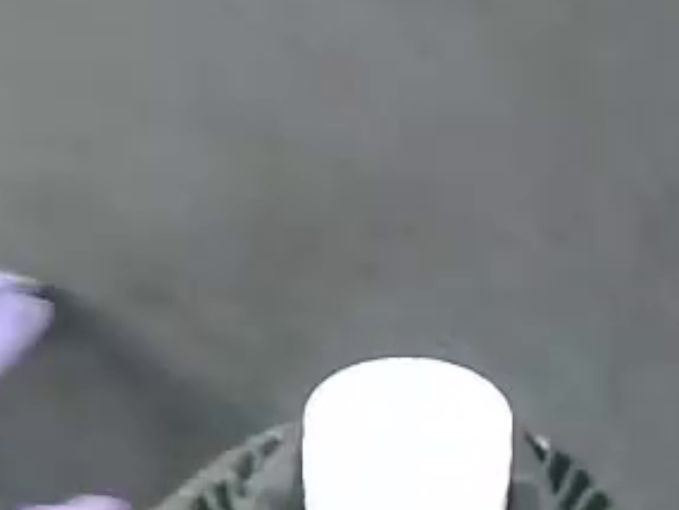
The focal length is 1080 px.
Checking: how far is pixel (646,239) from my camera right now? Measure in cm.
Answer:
About 26.9cm from the camera.
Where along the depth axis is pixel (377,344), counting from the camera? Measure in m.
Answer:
Pixel (377,344) sits about 0.296m away.
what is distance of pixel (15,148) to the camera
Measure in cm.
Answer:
The camera is 34.6cm from pixel (15,148).
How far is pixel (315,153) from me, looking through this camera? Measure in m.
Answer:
0.307m or so.
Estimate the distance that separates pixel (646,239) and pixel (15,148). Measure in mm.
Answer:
My estimate is 194mm.
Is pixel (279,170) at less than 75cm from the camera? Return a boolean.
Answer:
true
